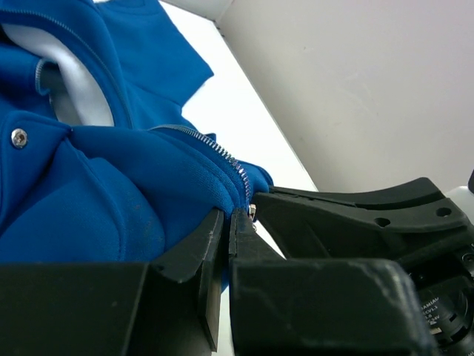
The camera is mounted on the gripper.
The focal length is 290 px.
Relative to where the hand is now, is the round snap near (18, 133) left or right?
Left.
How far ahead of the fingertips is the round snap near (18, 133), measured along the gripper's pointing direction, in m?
0.023 m.
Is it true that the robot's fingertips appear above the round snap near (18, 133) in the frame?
No.
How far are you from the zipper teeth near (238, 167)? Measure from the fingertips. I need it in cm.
2.5 cm.
